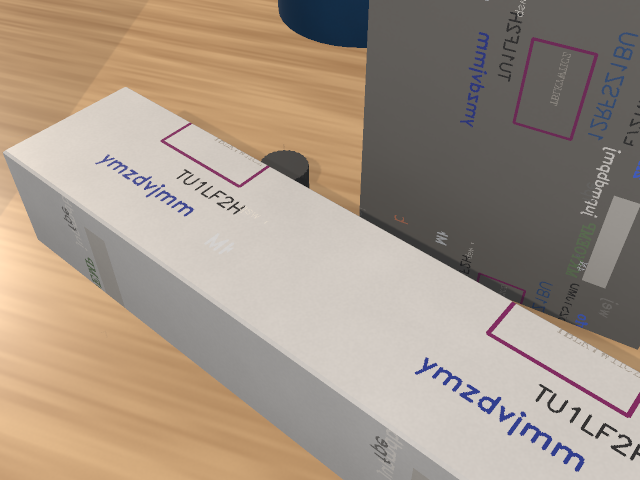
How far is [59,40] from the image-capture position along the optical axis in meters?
0.336

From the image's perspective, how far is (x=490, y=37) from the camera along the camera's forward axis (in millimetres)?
167

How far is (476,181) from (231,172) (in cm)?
7.0

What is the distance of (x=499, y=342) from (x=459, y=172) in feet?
0.185

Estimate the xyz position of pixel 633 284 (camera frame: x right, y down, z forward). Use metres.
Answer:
(0.085, 0.012, 0.191)

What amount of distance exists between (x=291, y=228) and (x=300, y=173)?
58 mm

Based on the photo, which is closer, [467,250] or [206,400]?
[206,400]

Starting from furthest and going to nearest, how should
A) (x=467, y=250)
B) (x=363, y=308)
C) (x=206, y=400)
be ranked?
1. (x=467, y=250)
2. (x=206, y=400)
3. (x=363, y=308)

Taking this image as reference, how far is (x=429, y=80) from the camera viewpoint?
0.183m

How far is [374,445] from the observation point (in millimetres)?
154

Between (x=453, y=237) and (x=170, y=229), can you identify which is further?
(x=453, y=237)

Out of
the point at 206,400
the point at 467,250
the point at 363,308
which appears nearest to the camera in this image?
the point at 363,308

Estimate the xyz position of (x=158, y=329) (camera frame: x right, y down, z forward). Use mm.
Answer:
(-48, 26, 207)

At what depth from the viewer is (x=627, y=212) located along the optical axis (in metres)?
0.178

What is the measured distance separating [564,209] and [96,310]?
14.1cm

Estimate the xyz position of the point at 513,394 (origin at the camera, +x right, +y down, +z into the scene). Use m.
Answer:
(0.041, 0.033, 0.150)

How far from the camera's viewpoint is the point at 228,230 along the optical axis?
18.7 cm

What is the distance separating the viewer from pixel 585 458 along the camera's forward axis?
14.0 cm

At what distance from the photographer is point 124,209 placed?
193 millimetres

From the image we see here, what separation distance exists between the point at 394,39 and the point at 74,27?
22.2 centimetres

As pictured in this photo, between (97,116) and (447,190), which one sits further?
(97,116)

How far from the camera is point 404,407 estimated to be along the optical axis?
5.84 inches
